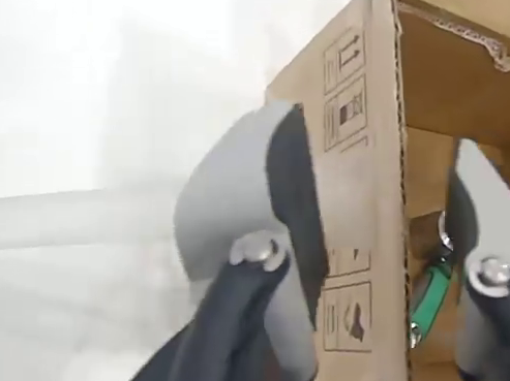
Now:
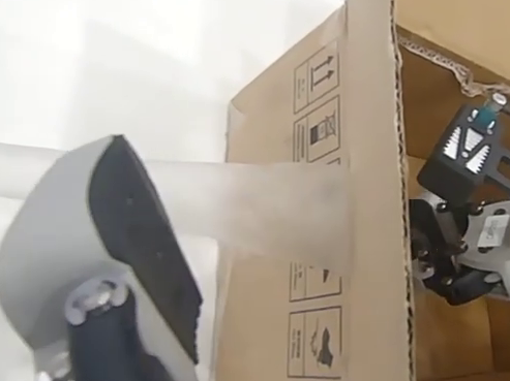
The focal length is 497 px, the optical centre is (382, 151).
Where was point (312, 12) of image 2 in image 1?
[293, 8]
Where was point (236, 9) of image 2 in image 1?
[208, 22]
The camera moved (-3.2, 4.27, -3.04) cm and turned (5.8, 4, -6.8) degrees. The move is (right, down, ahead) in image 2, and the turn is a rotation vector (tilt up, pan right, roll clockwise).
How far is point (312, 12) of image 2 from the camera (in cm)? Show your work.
Same point in image 1: (293, 8)
Lens distortion: small
Corrected for the turn = (293, 8) rotated by (-5.8, -4, 6.8) degrees = (274, 48)
Parallax in x = 274 − 312 = -38 px
Pixels from centre = 274 − 382 = -108 px
Depth = (focal length × move right − pixels from centre × move ahead) / parallax = (497 × (-3.2) − (-108) × (-3.04)) / (-38) = (-1590.4 − 328.32) / (-38) = -1918.72 / (-38) = 50.5 cm
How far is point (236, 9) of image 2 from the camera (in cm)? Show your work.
Same point in image 1: (208, 22)
Lens distortion: small
Corrected for the turn = (208, 22) rotated by (-5.8, -4, 6.8) degrees = (186, 50)
Parallax in x = 186 − 236 = -50 px
Pixels from centre = 186 − 382 = -196 px
Depth = (focal length × move right − pixels from centre × move ahead) / parallax = (497 × (-3.2) − (-196) × (-3.04)) / (-50) = (-1590.4 − 595.84) / (-50) = -2186.24 / (-50) = 43.7 cm
